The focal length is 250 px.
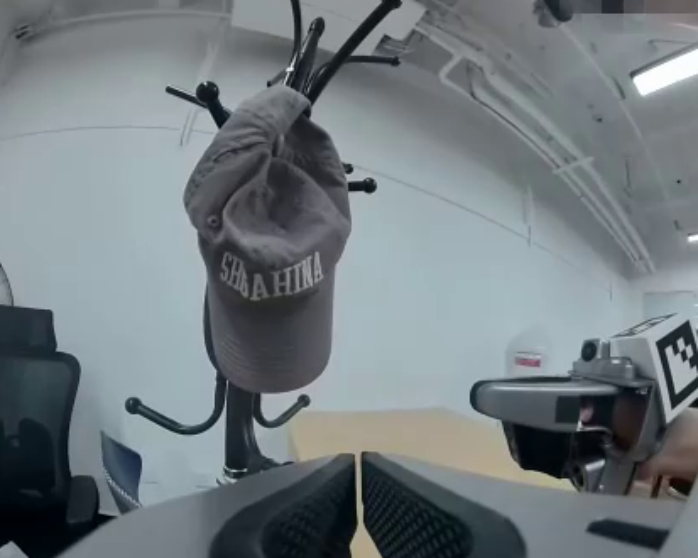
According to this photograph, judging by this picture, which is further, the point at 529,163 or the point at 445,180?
the point at 529,163

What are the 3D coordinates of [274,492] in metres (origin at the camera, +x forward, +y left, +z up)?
(0.062, 0.024, -0.066)

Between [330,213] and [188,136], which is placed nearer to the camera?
[330,213]

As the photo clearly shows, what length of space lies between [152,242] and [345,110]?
1360 millimetres

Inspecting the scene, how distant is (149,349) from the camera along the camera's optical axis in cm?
98.3

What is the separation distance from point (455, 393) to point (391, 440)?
719 millimetres

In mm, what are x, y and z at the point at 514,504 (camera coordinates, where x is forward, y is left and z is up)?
(47, -48, -62)

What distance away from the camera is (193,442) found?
0.958 m

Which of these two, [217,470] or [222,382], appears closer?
[222,382]

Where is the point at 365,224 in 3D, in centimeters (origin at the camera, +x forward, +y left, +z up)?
(145.6, -9.5, 31.4)

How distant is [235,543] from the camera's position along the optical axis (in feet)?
0.123

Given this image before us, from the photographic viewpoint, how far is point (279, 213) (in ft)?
0.637

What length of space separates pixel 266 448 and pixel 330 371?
0.512 metres

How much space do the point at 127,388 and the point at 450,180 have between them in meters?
2.276

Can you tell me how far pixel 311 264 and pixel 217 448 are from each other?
1302 millimetres

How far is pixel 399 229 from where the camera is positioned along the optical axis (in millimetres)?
1523

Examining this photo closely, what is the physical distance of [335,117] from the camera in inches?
59.58

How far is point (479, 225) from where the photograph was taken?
69.05 inches

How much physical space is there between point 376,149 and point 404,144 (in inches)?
9.31

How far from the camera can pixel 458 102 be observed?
1.928 metres

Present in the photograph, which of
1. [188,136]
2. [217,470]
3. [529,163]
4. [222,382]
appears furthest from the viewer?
[529,163]

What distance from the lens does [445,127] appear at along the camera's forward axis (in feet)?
5.937

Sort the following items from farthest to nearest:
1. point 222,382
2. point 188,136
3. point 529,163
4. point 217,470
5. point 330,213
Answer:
1. point 529,163
2. point 188,136
3. point 217,470
4. point 222,382
5. point 330,213
